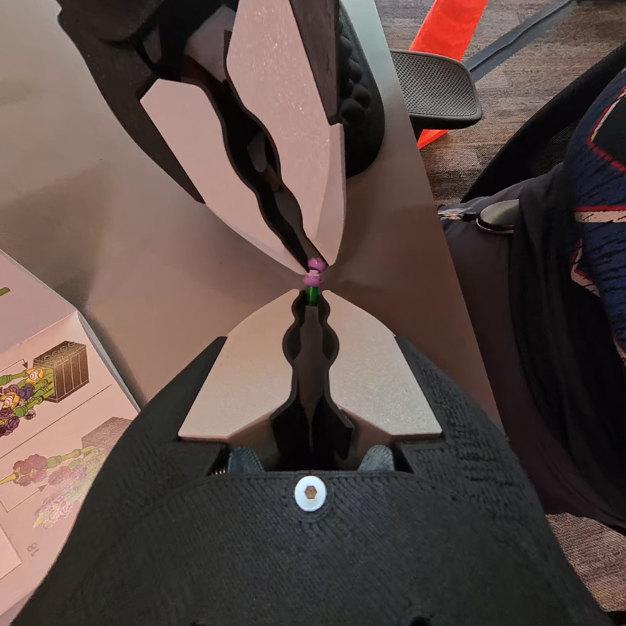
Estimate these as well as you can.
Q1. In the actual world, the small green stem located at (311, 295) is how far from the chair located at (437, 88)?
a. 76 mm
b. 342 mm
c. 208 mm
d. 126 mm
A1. b

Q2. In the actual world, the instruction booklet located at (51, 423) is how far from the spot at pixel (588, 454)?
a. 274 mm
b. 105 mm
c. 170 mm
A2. a

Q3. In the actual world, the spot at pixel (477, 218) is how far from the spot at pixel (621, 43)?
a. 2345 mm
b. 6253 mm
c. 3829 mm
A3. a

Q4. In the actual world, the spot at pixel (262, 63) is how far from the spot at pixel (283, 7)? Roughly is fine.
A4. 14 mm

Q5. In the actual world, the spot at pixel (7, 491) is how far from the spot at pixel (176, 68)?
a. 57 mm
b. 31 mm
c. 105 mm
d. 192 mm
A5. d

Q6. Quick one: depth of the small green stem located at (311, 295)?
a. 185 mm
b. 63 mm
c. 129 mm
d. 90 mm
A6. c

